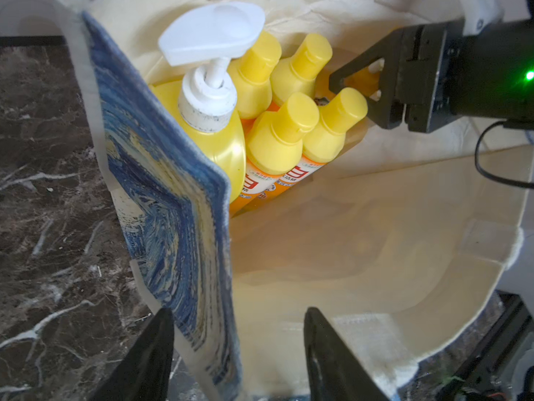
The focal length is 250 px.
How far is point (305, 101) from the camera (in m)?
0.178
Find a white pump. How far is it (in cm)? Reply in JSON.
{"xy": [213, 33], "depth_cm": 10.5}
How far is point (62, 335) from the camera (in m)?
0.274
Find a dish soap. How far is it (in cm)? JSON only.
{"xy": [252, 68], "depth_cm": 18.9}
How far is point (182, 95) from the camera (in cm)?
14.3
